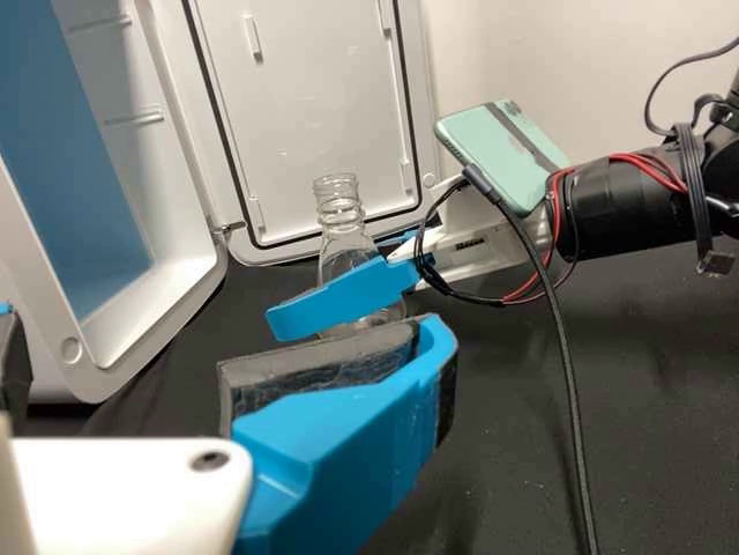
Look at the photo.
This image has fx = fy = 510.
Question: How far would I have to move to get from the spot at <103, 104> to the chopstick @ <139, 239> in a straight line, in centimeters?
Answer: There isn't a chopstick in this view.

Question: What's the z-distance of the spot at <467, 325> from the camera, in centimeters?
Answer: The photo places the spot at <467, 325> at a depth of 42.1 centimeters.

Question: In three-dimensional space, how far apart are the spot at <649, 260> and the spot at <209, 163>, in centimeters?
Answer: Between the spot at <649, 260> and the spot at <209, 163>, the distance is 44.7 centimeters.

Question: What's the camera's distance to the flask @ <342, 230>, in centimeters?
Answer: The camera's distance to the flask @ <342, 230> comes out to 40.0 centimeters.

